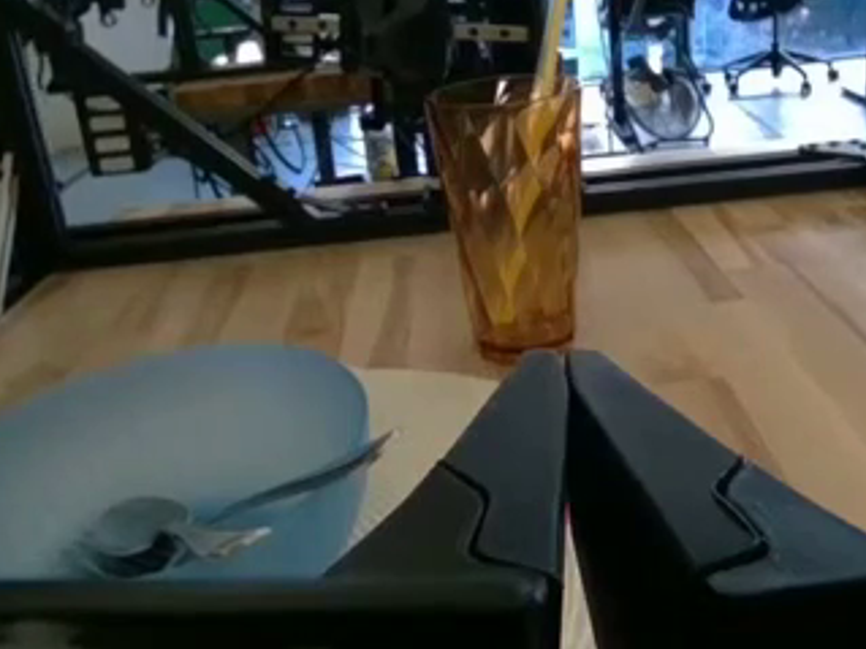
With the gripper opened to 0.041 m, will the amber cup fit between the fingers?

no

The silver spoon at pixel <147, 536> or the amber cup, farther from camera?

the amber cup

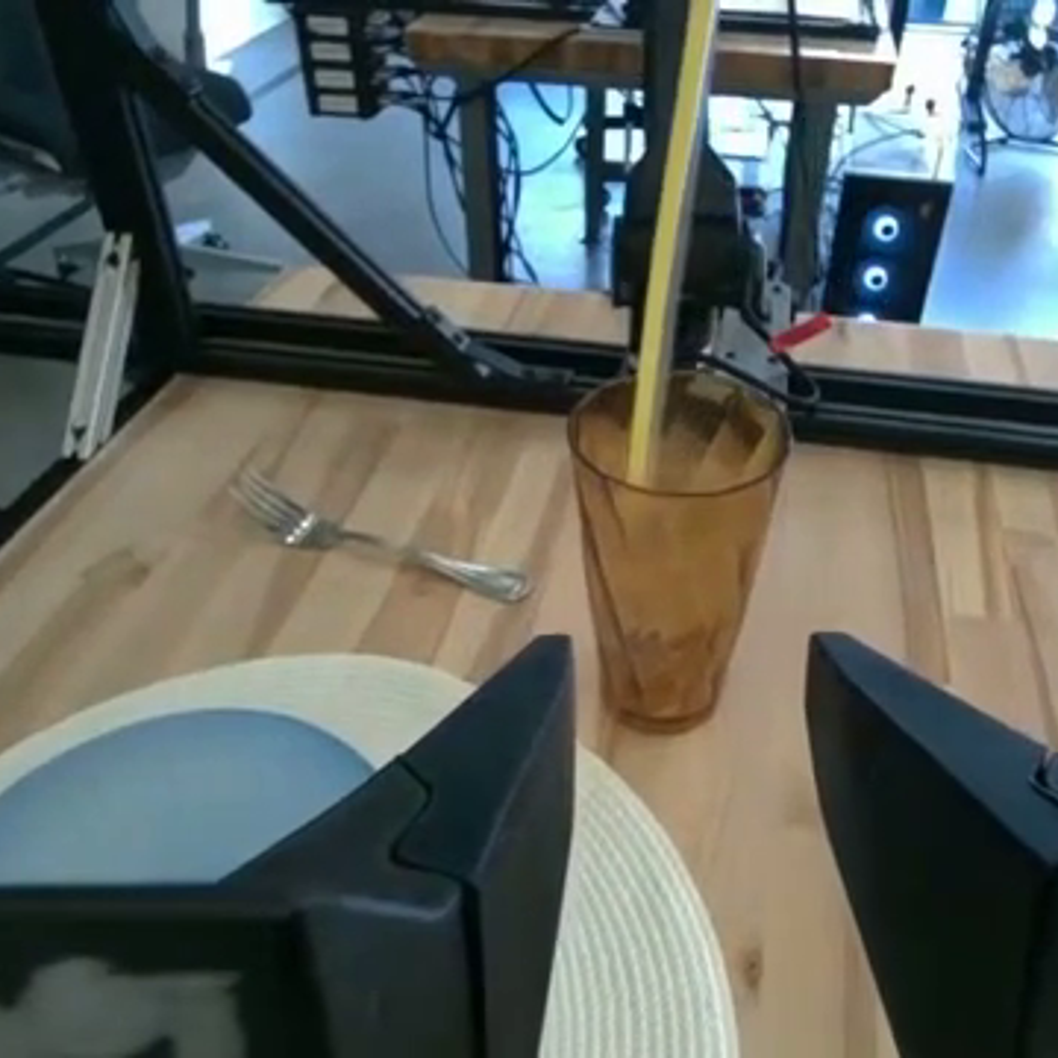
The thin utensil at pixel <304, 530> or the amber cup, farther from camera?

the thin utensil

